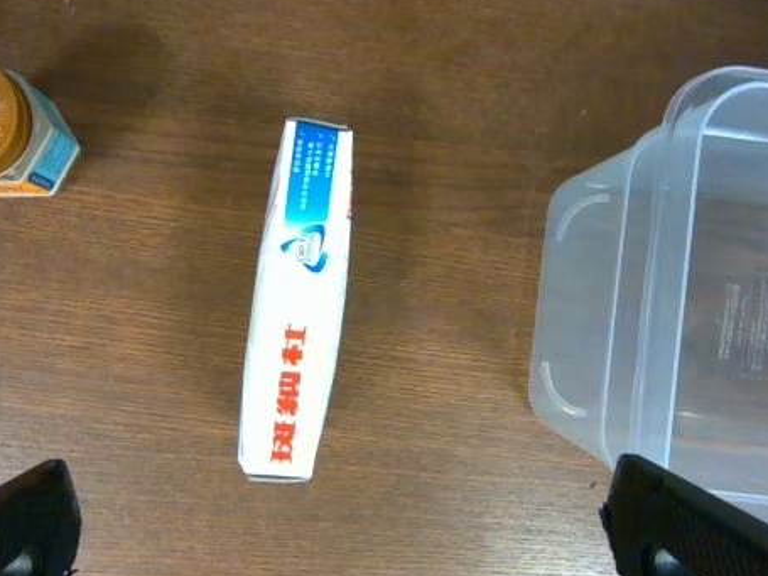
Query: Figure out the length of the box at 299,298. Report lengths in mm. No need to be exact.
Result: 122 millimeters
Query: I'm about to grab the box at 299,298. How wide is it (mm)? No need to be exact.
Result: 31 millimeters
